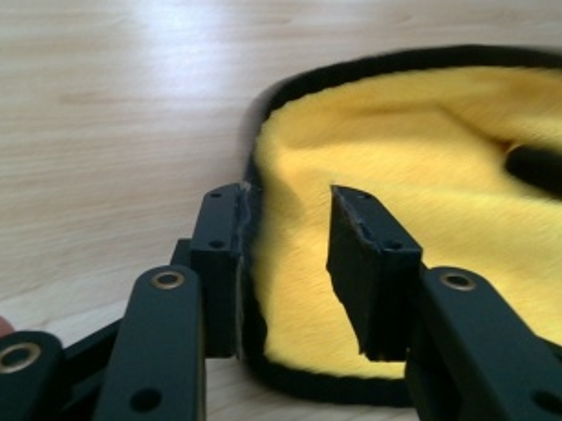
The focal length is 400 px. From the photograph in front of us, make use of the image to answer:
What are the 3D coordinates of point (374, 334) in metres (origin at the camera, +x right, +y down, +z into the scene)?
(0.019, 0.025, 0.083)

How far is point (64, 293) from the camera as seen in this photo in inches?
5.17

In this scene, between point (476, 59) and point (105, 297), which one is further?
point (476, 59)

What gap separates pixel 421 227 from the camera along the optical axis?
0.172 metres

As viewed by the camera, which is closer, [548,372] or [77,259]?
[548,372]

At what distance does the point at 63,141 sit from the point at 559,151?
0.806 feet

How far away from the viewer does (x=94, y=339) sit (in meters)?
0.067

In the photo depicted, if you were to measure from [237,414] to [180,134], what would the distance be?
0.401 feet

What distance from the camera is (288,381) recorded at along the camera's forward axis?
135 mm

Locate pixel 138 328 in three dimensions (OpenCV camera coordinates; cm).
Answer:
(-2.2, 1.8, 6.0)

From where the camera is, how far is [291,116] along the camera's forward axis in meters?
0.198

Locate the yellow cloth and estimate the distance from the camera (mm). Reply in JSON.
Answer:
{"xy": [453, 158], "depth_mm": 218}

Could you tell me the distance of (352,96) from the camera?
0.209 meters

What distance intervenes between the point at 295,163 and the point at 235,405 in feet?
0.349

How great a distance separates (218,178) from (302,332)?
0.246ft

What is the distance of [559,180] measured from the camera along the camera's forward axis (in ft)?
0.724

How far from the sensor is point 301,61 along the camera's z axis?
24.0 cm

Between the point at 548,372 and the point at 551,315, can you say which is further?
the point at 551,315
